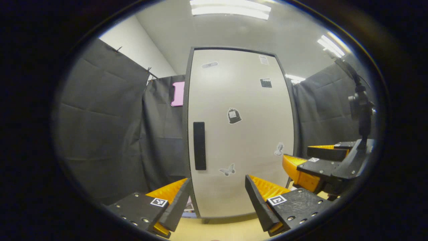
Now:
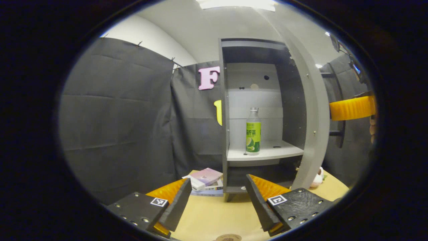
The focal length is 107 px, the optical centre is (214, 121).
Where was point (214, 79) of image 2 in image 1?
hidden
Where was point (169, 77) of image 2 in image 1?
[141, 89]
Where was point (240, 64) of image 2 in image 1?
hidden
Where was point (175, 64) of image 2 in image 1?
[150, 75]
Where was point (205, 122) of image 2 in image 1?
[175, 142]
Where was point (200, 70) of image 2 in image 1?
[174, 84]
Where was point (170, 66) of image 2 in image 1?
[144, 77]
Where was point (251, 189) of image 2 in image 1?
on the gripper
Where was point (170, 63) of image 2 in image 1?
[145, 74]
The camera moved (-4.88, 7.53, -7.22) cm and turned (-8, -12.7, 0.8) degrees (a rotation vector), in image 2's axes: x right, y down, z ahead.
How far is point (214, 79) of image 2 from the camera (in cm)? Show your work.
Match in image 1: hidden, so can't triangulate
Estimated depth ≈ 112.5 cm
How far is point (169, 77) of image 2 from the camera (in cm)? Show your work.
Match in image 1: (141, 89)
Lens distortion: too large to triangulate
Estimated depth ≈ 116.7 cm
